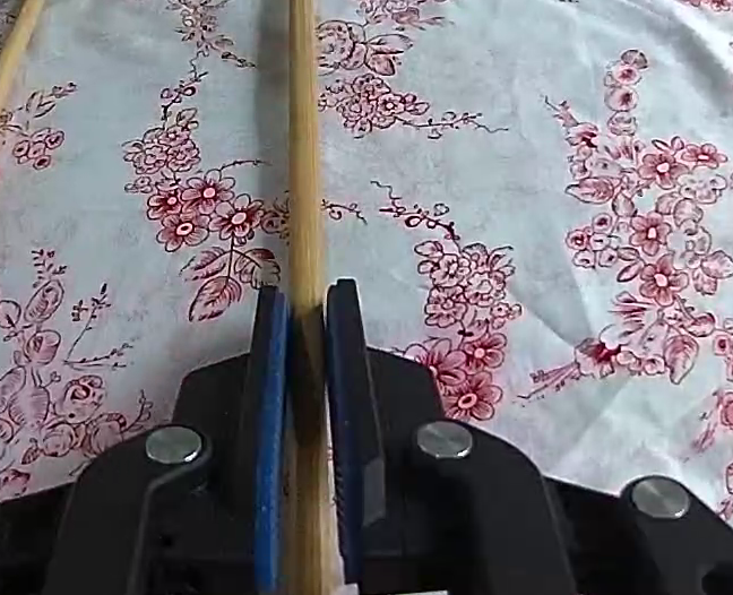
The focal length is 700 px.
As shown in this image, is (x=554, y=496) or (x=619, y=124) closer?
(x=554, y=496)

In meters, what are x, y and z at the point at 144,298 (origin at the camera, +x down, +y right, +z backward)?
(0.001, -0.045, -0.137)

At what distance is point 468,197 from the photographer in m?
0.15

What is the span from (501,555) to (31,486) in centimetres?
9.1

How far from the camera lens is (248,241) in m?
0.14

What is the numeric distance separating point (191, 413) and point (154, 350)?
42 millimetres

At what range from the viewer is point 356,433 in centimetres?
8.8

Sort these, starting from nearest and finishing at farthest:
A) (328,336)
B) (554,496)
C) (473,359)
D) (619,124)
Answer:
(554,496)
(328,336)
(473,359)
(619,124)

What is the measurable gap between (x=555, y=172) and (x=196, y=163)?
0.08 meters

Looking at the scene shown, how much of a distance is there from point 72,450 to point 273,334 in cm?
4.8

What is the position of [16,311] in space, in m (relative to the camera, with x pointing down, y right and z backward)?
(0.006, -0.073, -0.135)

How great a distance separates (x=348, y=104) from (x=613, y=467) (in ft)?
0.33

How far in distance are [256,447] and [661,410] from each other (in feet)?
0.26

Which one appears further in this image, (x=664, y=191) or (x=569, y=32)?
(x=569, y=32)

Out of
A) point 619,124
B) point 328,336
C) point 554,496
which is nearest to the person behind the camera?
point 554,496

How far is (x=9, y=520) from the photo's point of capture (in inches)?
2.91

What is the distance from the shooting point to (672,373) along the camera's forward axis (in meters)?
0.13

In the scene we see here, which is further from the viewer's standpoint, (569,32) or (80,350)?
(569,32)

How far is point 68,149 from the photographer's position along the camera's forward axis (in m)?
0.16

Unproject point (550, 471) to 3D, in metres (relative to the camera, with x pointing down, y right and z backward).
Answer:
(0.033, 0.033, -0.122)

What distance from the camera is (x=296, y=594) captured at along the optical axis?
112 mm

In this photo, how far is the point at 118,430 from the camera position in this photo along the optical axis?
0.409 ft

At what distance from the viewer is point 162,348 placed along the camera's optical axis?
132 millimetres
